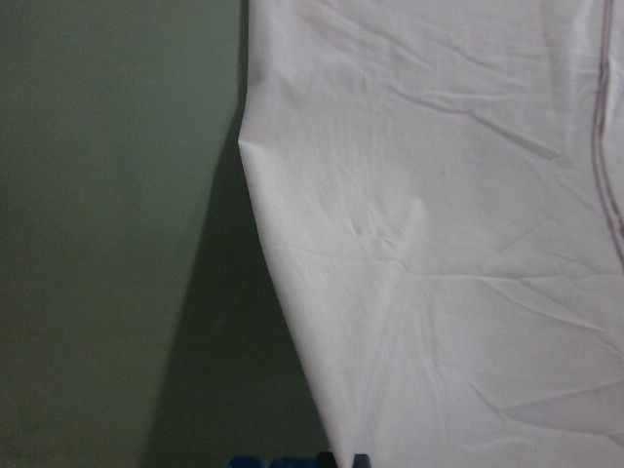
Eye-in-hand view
**Question:** Judge whether pixel (525, 164) lies more than 50 centimetres away from the camera. Reply YES or NO.
**Answer:** NO

**Question:** Taking depth into account, what's the distance between pixel (87, 147) and pixel (528, 90), in centimetres? Tell me briefly.
**Answer:** 29.9 centimetres

**Question:** Check which of pixel (42, 398) and pixel (424, 252) is farther from the camera. Tell me briefly.
**Answer:** Pixel (424, 252) is farther.

**Question:** Between pixel (87, 147) and pixel (554, 139), which is at greater depth? Tell me briefly.
**Answer:** Pixel (554, 139), it's more distant.

**Question:** what is distance of pixel (528, 90) to the camera
(Unit: centimetres) Tell me briefly.
**Answer:** 33.0 centimetres, roughly.

**Question:** Say whether pixel (490, 232) is located less than 60 centimetres from the camera that shot this. Reply YES or NO.
**Answer:** YES

**Question:** How distant is pixel (424, 252) from pixel (42, 398), in centimetres? Tell me briefly.
**Answer:** Somewhere around 23.4 centimetres.

